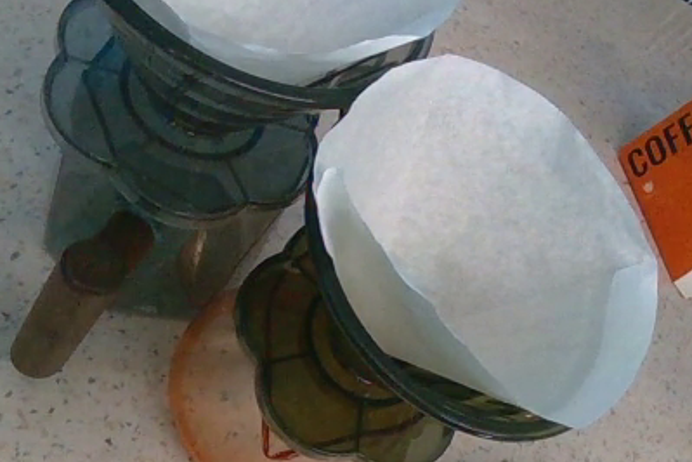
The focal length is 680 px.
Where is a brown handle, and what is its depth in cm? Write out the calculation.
Pixel: (96, 266)
Opposite edges: (52, 273), (103, 311)
Apparent size = sqrt((103 - 52)^2 + (311 - 273)^2) = 64 px
True size: about 1.9 cm
Distance = focal length * true size / apparent size = 680 * 1.9 / 64 = 20.2 cm
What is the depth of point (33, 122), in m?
0.305
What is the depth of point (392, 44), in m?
0.168
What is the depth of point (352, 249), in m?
0.150
